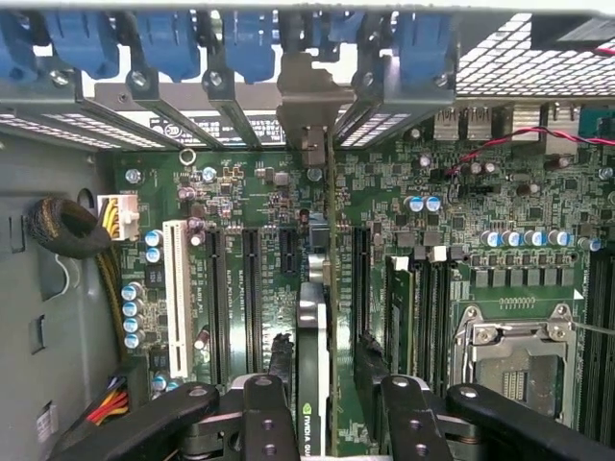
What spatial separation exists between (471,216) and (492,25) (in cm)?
13.3

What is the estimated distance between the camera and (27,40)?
92mm

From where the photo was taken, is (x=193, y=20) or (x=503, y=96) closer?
(x=193, y=20)

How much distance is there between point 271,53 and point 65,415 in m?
0.182

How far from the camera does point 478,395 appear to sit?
0.098m

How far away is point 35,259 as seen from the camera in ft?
0.504

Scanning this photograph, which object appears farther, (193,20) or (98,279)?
(98,279)

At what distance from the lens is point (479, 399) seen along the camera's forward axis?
9.7 centimetres

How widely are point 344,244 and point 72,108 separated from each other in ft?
0.479

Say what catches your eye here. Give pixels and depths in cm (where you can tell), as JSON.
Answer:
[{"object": "green motherboard", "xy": [250, 203], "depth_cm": 21.2}, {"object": "gpu", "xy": [312, 318]}, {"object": "CPU socket", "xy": [514, 360], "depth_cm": 22.6}]

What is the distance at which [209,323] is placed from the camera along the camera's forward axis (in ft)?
0.708

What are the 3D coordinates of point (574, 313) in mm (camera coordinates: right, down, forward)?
(162, 48, 226)

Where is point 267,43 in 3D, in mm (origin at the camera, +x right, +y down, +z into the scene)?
(-9, -45, 89)

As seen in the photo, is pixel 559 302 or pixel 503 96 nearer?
pixel 503 96

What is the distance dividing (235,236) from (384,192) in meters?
0.088

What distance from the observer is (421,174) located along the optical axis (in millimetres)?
214

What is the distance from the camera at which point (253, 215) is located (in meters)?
0.212

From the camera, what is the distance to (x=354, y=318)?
0.218 meters
